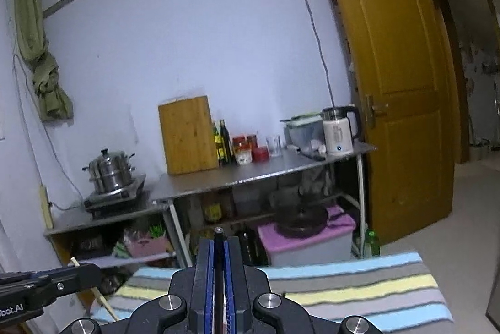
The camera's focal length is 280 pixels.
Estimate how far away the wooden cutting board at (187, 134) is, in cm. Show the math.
Actual size ≈ 31.2 cm
Opposite edges: (162, 139), (212, 131)
Apparent size = √((212 - 162)² + (139 - 131)²) = 51 px
Depth = focal length × actual size / apparent size = 280 × 31.2 / 51 = 171.3 cm
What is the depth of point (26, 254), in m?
1.138
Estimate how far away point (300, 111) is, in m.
1.696
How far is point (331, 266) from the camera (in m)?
0.588
